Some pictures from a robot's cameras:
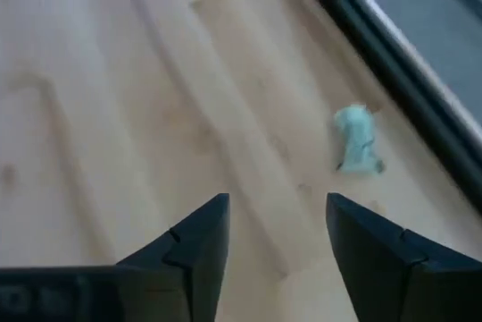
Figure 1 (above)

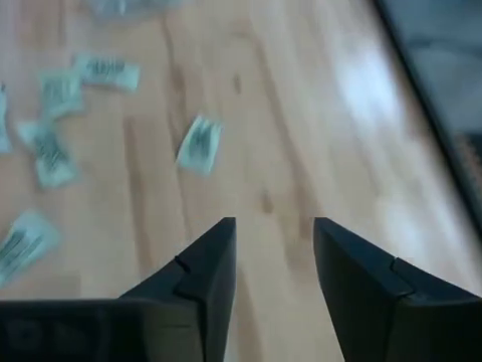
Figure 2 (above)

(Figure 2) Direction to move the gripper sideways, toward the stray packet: left.
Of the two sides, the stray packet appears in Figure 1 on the right.
